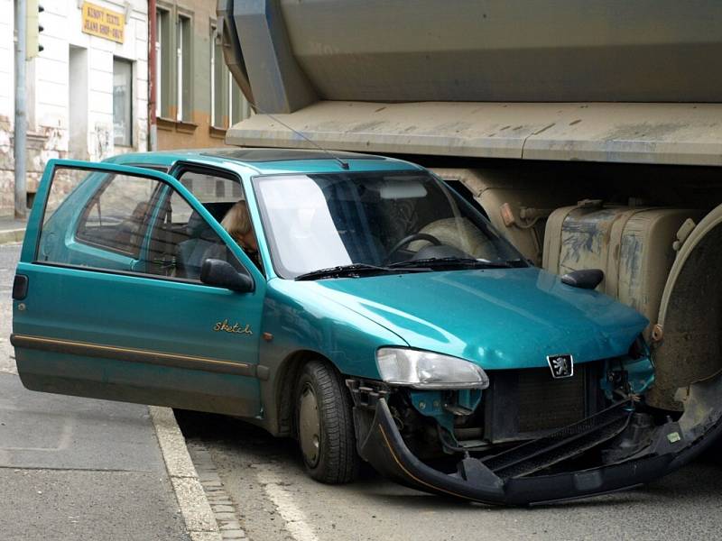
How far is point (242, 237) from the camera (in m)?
6.992
